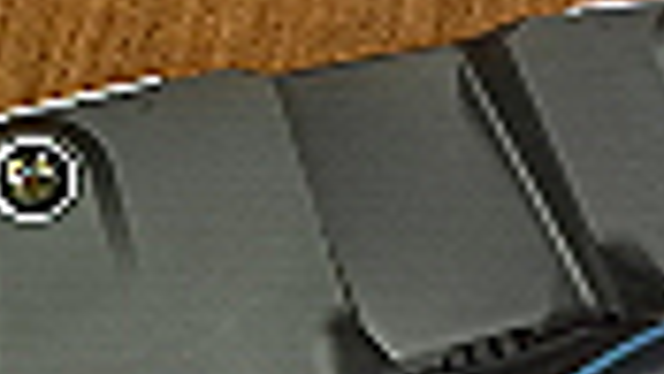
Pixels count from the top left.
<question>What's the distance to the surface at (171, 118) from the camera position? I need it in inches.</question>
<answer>17.9 in.</answer>
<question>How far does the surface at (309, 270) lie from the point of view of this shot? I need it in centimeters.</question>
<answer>44.0 cm.</answer>
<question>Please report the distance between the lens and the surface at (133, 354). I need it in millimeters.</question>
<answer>396 mm.</answer>
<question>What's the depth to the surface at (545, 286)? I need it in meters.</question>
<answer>0.521 m.</answer>
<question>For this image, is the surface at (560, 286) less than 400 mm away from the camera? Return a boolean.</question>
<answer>False</answer>
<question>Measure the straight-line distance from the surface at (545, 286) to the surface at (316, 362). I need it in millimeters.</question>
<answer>199 mm.</answer>
